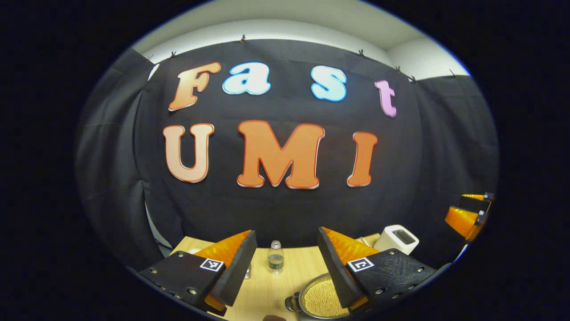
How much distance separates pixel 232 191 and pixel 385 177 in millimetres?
797

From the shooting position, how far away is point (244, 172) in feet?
1.807

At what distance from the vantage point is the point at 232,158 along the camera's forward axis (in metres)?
0.539

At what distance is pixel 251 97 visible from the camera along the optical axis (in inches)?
19.38

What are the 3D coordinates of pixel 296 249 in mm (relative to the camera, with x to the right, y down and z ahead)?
(58, 491, 590)

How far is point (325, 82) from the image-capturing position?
500 millimetres

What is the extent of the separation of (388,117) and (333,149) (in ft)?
1.295

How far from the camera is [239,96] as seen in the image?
0.486 metres

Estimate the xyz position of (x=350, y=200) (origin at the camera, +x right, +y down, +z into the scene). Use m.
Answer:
(0.329, 0.210, 0.636)

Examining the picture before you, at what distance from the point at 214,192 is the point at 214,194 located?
0.011 metres

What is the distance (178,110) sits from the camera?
46.7 cm

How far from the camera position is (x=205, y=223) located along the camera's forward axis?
2.006 ft

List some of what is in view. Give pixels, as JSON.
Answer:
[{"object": "table", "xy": [262, 290]}, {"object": "white boxy appliance", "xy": [396, 239]}, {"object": "pot", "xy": [318, 301]}, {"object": "dark side handle", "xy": [290, 304]}, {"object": "small clear bottle", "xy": [275, 256]}]

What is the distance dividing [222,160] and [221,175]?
72 mm

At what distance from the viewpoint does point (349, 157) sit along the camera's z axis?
1.915ft
